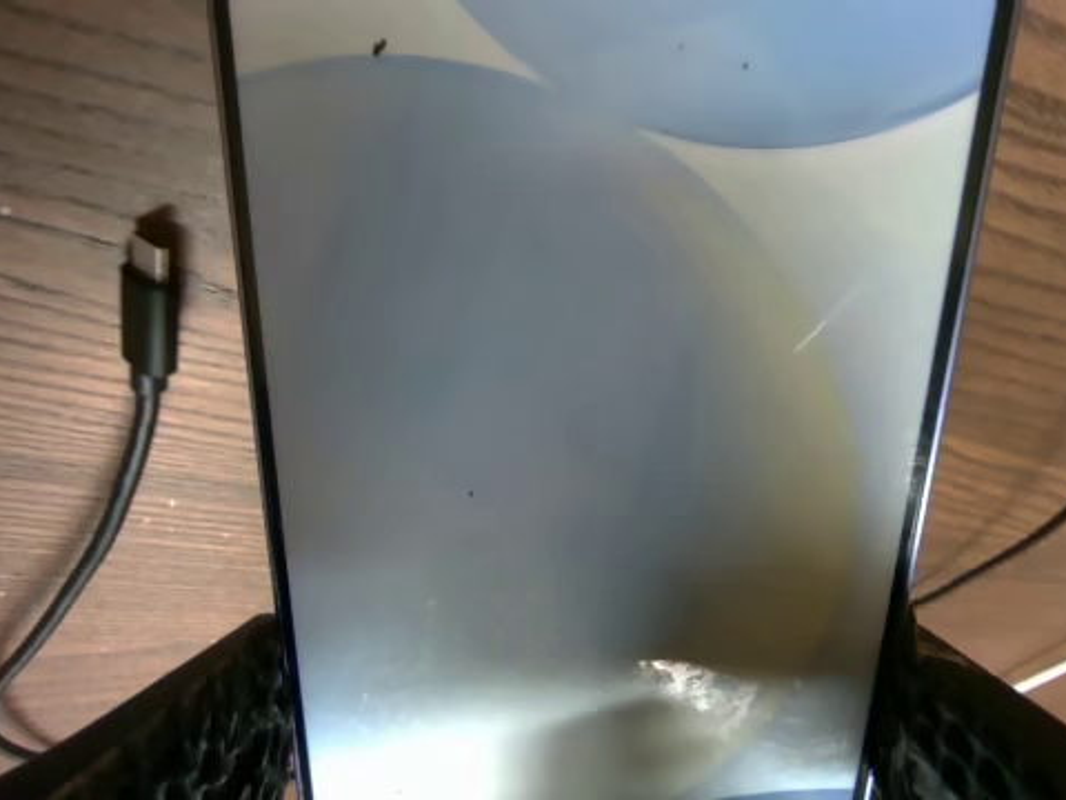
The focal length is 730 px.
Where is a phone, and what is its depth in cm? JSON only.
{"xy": [598, 401], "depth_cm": 7.5}
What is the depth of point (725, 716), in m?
0.088
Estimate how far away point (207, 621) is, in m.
0.233
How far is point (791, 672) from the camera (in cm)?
8.6
